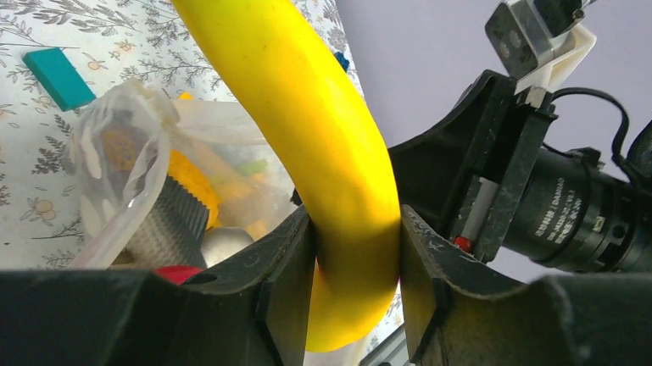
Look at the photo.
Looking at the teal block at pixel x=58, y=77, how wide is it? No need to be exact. 3 cm
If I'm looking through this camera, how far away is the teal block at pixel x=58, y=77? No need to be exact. 31 cm
